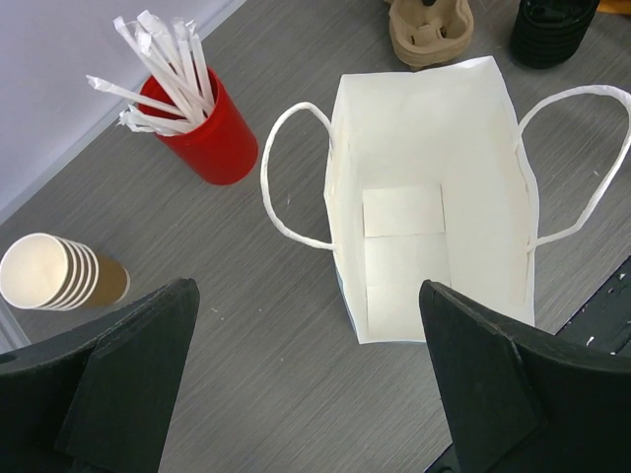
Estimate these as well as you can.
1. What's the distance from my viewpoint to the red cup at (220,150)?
50.2 cm
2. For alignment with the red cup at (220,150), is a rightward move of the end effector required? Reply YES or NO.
NO
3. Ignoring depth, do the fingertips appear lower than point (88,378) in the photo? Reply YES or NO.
NO
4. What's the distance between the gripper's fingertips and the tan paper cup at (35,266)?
44.2 cm
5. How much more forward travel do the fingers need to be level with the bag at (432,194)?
30.7 cm
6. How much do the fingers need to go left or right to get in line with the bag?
right: 16.7 cm
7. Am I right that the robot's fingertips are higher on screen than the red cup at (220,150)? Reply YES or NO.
NO
